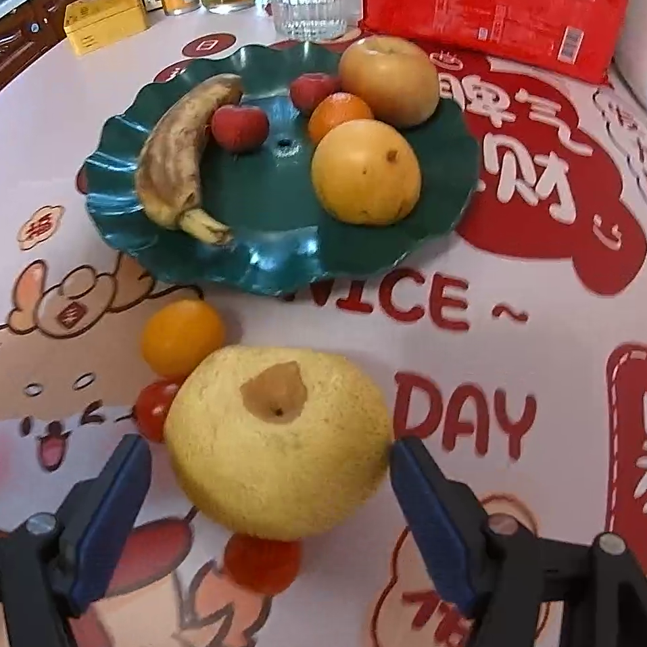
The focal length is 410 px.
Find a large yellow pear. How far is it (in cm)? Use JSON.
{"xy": [279, 455], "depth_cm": 10.7}
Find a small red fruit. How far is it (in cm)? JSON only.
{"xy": [262, 560], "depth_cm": 12.6}
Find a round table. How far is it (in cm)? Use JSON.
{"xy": [573, 340], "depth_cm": 17.1}
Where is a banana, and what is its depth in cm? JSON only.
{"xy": [174, 164], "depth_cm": 20.3}
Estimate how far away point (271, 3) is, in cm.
31.9
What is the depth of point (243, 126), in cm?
21.9
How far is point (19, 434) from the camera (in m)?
0.179
